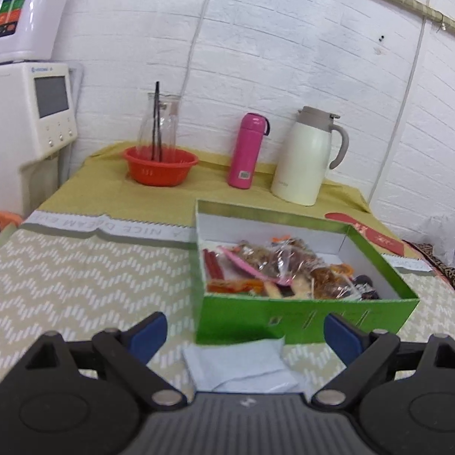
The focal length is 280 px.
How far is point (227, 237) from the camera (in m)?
0.436
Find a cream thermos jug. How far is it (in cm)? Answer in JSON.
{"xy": [300, 172], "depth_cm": 68.0}
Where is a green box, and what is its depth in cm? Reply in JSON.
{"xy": [226, 319], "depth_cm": 24.8}
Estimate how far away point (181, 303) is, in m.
0.305
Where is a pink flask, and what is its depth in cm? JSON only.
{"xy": [255, 126], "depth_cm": 64.0}
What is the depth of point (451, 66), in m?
0.648
